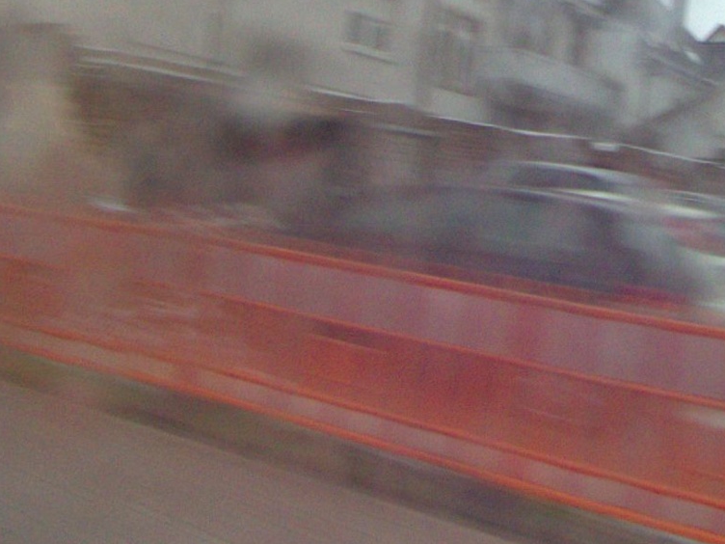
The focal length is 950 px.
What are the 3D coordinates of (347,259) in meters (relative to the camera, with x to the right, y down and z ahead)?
(-0.06, -0.06, 5.12)

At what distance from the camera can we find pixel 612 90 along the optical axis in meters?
29.6

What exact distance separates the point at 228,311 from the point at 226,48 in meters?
13.9

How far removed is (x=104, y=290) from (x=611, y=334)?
3.17 metres

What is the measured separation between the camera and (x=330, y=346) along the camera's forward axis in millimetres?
5200

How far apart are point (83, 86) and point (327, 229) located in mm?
4698

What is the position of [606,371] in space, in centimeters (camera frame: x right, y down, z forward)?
(111, 44, 423)

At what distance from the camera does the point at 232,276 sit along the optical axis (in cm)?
560

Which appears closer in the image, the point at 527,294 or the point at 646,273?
the point at 527,294

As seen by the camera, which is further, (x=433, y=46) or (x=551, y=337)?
(x=433, y=46)

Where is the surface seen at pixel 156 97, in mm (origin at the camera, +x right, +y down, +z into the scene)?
(-2316, -1947, 11560)

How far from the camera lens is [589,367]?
428 cm

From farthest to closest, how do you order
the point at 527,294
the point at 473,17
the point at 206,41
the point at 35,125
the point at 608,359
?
the point at 473,17 → the point at 206,41 → the point at 35,125 → the point at 527,294 → the point at 608,359

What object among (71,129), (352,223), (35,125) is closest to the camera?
(352,223)

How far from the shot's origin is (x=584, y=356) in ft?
14.1

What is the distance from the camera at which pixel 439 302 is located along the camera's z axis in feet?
15.6

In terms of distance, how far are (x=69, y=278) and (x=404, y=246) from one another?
90.8 inches

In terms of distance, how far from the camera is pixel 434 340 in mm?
4790

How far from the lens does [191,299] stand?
581 centimetres

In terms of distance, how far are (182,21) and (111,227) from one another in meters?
12.6

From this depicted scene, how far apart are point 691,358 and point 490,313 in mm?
1032

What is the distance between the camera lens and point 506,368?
181 inches

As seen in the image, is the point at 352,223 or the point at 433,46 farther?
the point at 433,46
